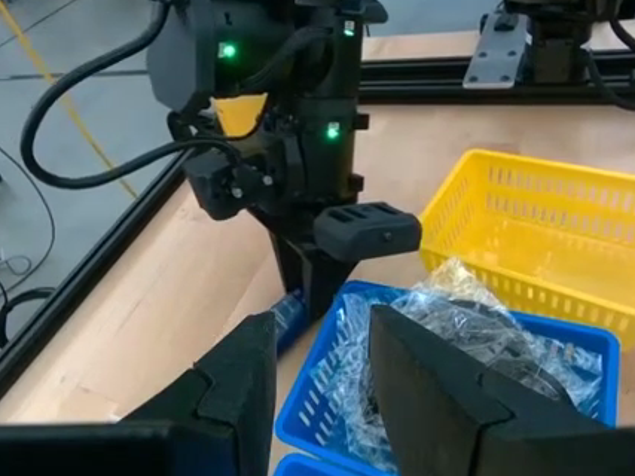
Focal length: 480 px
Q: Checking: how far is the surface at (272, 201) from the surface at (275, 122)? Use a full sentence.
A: From the surface at (272, 201) to the surface at (275, 122) it is 4.9cm.
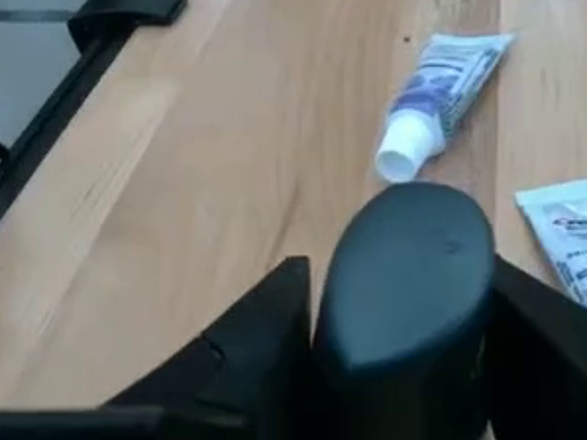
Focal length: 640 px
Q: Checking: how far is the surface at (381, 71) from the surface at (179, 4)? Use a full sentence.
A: From the surface at (381, 71) to the surface at (179, 4) it is 12.2cm.
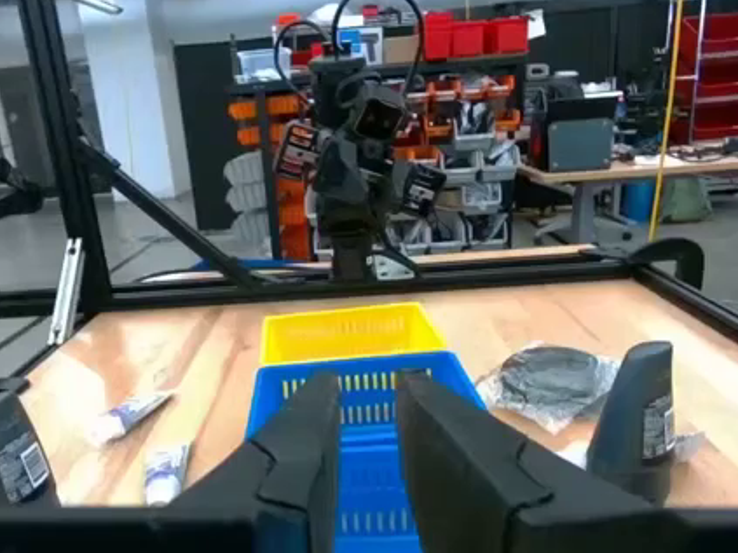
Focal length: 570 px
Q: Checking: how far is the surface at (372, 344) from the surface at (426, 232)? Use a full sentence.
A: From the surface at (372, 344) to the surface at (426, 232) it is 184.5cm.
